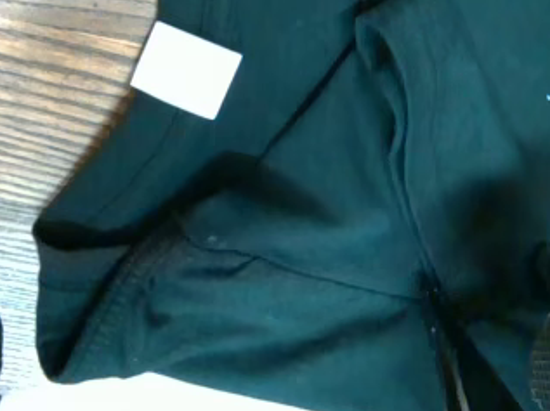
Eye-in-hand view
Q1. I'm curious how wide the white label is.
A1. 3.5 centimeters

